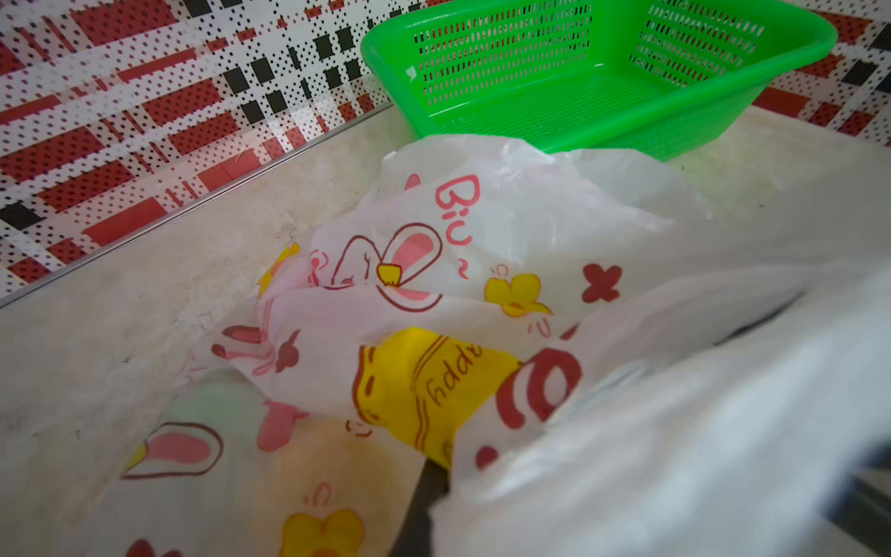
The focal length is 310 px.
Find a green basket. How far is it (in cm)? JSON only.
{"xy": [564, 74], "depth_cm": 43.1}
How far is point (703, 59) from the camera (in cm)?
35.0
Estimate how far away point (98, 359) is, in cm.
23.8
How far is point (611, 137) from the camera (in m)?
0.224
